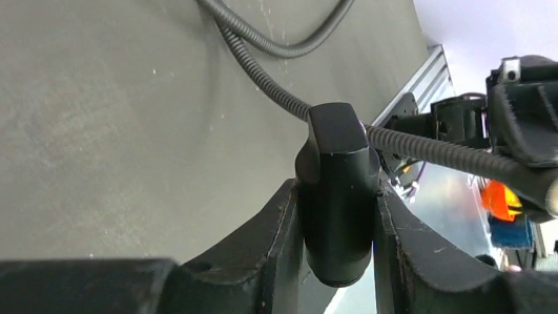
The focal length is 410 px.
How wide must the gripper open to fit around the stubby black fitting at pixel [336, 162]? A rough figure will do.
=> Maybe 0.02 m.
